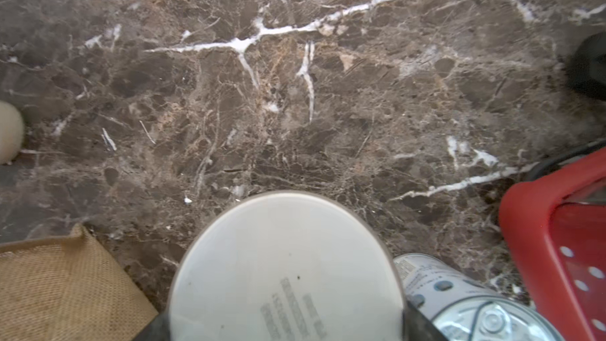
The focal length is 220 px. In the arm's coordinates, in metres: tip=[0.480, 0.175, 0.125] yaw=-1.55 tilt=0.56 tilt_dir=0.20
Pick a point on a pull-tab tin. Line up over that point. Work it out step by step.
Pull-tab tin: at (487, 329)
Where the gripper would land: (289, 309)
Offset right in the picture ~ 0.098 m
Offset up in the picture ~ -0.017 m
Picture right, in the arm's axes = (cos(yaw), sin(yaw)) = (cos(-1.55), sin(-1.55)) = (0.021, -1.000)
Picture up, in the arm's axes = (-sin(yaw), cos(yaw)) = (1.000, 0.021)
Move = offset right * picture right + offset up * picture up = 0.098 * (0.021, -1.000) + (-0.017) * (1.000, 0.021) = (-0.015, -0.098) m
Goal = tip + move = (0.480, 0.175) + (-0.015, -0.098) = (0.465, 0.077) m
Length of the move = sqrt((-0.015)**2 + (-0.098)**2) = 0.099 m
Lined up already (within 0.02 m)? 0.099 >= 0.02, so no
